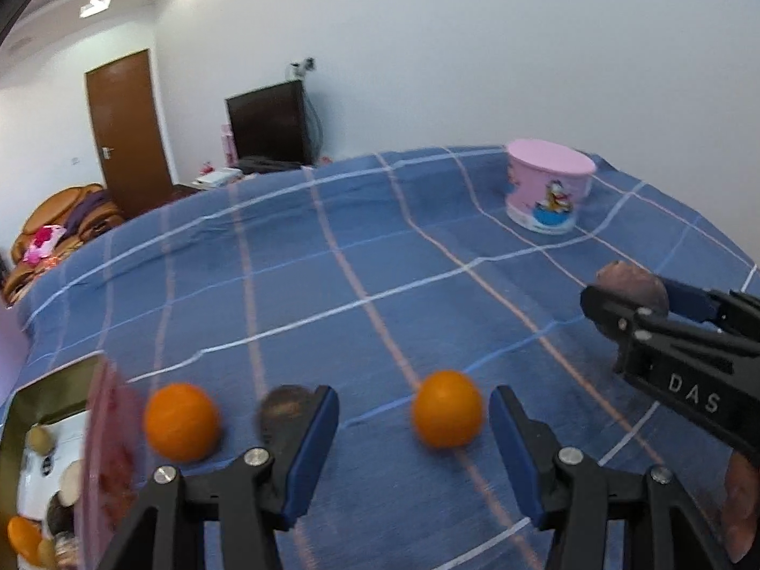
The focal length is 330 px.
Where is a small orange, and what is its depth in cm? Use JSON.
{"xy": [447, 408], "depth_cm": 14.4}
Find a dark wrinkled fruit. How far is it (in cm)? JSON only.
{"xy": [285, 409], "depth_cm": 14.8}
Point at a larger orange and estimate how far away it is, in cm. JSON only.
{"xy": [181, 428], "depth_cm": 12.8}
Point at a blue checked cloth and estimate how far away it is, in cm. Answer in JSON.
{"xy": [326, 286], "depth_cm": 26.1}
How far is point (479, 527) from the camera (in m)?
0.122
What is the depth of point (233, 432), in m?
0.158
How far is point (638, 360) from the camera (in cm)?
9.3
